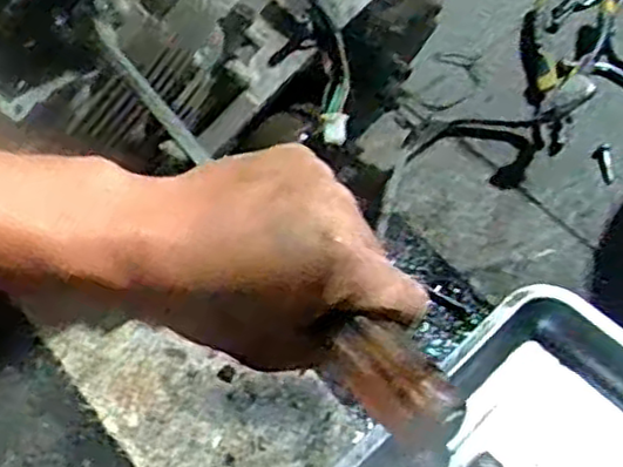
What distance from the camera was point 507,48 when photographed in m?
0.841

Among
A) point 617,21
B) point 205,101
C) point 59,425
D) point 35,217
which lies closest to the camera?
point 35,217

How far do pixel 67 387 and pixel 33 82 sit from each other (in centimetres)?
27.8

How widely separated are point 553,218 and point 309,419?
29.3 cm

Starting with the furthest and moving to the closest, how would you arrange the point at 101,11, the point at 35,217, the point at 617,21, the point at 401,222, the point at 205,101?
the point at 617,21
the point at 401,222
the point at 205,101
the point at 101,11
the point at 35,217

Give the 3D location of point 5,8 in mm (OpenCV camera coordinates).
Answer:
(-176, -129, 469)

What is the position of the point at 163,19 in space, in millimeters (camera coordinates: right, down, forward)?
(-85, -124, 470)

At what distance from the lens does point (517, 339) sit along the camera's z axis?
66.2 cm

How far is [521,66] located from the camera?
826 millimetres

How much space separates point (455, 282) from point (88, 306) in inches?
12.32

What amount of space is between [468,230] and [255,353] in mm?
229

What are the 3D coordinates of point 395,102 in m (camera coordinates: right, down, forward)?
(0.077, -0.118, 0.736)

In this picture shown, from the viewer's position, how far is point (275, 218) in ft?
1.006

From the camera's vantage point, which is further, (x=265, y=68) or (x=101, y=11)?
(x=265, y=68)

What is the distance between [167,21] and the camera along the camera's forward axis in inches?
18.65

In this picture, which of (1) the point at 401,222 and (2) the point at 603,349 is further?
(1) the point at 401,222

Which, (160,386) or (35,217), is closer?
(35,217)

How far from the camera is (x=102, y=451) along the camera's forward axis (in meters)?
0.617

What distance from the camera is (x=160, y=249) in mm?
303

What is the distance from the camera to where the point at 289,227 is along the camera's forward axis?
0.304m

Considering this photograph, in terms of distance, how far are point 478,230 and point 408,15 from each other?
0.205m

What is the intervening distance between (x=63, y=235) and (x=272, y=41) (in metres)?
0.325

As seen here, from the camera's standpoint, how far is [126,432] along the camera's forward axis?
24.51 inches
